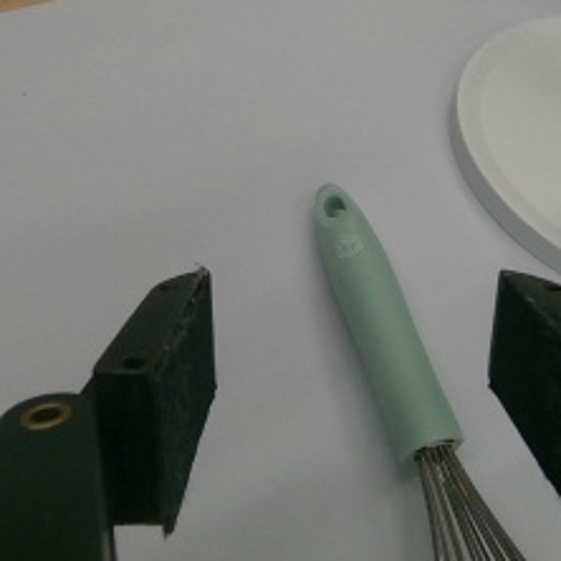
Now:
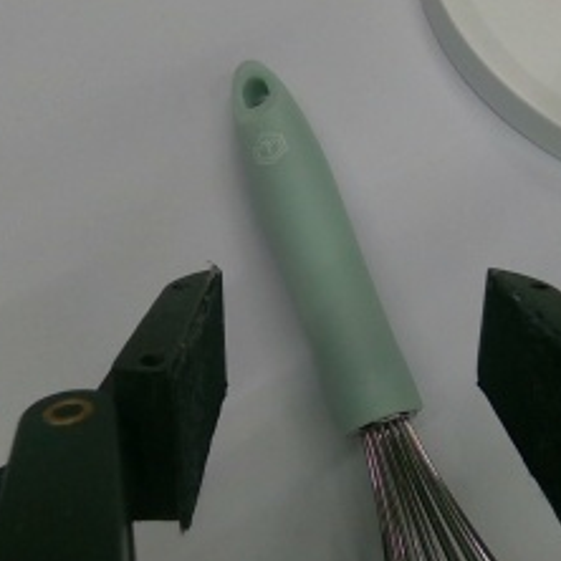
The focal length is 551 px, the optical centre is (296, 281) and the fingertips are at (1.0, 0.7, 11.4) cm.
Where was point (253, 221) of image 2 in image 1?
[326, 302]
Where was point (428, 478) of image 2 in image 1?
[469, 492]
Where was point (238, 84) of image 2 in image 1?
[320, 200]
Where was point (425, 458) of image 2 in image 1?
[466, 477]
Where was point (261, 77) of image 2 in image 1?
[339, 196]
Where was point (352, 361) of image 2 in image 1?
[408, 400]
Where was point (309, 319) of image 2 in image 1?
[373, 373]
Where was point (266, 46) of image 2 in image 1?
[338, 176]
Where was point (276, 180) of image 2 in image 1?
[354, 271]
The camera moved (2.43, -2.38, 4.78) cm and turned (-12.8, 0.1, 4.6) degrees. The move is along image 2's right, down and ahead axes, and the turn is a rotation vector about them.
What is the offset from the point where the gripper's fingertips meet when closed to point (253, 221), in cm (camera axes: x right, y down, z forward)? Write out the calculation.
Same point in image 1: (326, 302)
Lens distortion: small
With the camera's turn undone = (326, 302) rotated by (12.8, -0.1, -4.6) degrees = (322, 175)
Disparity in x = 322 - 253 = 69 px
Pixels from centre = 322 - 296 = 26 px
Depth = (focal length × move right - pixels from centre × move ahead) / disparity = (551 × 2.43 - 26 × 4.78) / 69 = (1338.93 - 124.28) / 69 = 1214.65 / 69 = 17.6 cm
Right of the camera = (x - centre x) × depth / focal length = (253 - 296) × 17.6 / 551 = -1.4 cm
Down from the camera = (y - centre y) × depth / focal length = (221 - 281) × 17.6 / 551 = -1.9 cm
From the fingertips = (right, down, depth) - fingertips = (-1.4, -1.9, 17.6) - (1.0, 0.7, 11.4) = (-2.4, -2.6, 6.2) cm
Between the fingers? no
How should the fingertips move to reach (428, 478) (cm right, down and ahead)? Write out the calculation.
Same point in image 1: (469, 492)
Lens distortion: small
With the camera's turn undone = (469, 492) rotated by (12.8, -0.1, -4.6) degrees = (469, 347)
Disparity in y = 347 - 478 = -131 px
Pixels from centre = 347 - 281 = 66 px
Depth = (focal length × move down - pixels from centre × move ahead) / disparity = (551 × (-2.38) - 66 × 4.78) / (-131) = (-1311.38 - 315.48) / (-131) = -1626.86 / (-131) = 12.4 cm
Right of the camera = (x - centre x) × depth / focal length = (428 - 296) × 12.4 / 551 = 3.0 cm
Down from the camera = (y - centre y) × depth / focal length = (478 - 281) × 12.4 / 551 = 4.4 cm
From the fingertips = (right, down, depth) - fingertips = (3.0, 4.4, 12.4) - (1.0, 0.7, 11.4) = (2.0, 3.7, 1.0) cm
Between the fingers? no
